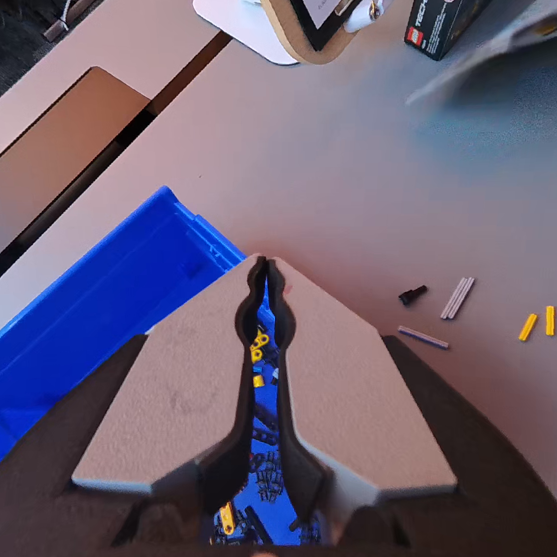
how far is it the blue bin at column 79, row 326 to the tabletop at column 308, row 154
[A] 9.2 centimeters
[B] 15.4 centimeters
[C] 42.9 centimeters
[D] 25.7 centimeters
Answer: [D]
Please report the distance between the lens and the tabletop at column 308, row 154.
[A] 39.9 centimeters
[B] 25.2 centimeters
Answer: [A]
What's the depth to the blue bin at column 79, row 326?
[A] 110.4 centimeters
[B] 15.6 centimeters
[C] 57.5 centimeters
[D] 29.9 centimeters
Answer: [D]
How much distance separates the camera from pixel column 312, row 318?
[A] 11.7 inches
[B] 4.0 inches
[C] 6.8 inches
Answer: [B]
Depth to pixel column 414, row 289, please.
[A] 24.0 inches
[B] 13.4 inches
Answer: [B]
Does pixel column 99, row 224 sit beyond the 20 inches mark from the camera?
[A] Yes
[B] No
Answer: [B]
